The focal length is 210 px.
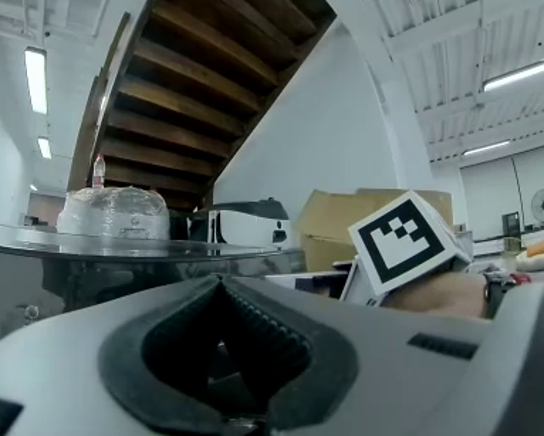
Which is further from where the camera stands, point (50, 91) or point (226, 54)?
point (50, 91)

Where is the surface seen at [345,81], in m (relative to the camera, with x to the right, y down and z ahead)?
(0.598, -0.969, 1.407)

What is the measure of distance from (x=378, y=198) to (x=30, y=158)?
5346mm

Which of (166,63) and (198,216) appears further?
(198,216)

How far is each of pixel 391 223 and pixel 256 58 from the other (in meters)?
1.712

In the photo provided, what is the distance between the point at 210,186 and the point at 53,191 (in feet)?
13.159

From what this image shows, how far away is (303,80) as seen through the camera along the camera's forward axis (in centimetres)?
159.1

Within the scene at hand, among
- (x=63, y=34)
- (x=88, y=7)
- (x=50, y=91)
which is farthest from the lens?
(x=50, y=91)

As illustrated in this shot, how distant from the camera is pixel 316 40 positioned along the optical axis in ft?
4.511

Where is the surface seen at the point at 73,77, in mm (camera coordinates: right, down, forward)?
(-2083, -1462, 1325)

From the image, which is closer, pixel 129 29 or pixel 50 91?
pixel 129 29

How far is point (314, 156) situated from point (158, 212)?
45.76 inches

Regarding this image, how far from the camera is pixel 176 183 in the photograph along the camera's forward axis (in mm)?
1989

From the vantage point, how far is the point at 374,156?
1.348 metres

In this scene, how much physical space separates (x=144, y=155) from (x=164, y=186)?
1.401 ft

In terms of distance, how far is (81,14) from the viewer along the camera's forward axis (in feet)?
2.489

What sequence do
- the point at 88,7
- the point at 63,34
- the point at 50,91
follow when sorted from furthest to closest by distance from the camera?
the point at 50,91 > the point at 63,34 > the point at 88,7

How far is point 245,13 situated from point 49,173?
455.9 centimetres

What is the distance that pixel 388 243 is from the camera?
173mm

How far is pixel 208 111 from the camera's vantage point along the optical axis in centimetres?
152.4

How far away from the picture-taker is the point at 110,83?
0.947 metres

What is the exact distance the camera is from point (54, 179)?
9.293 feet

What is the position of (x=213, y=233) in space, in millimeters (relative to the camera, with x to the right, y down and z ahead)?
(-365, 107, 1350)
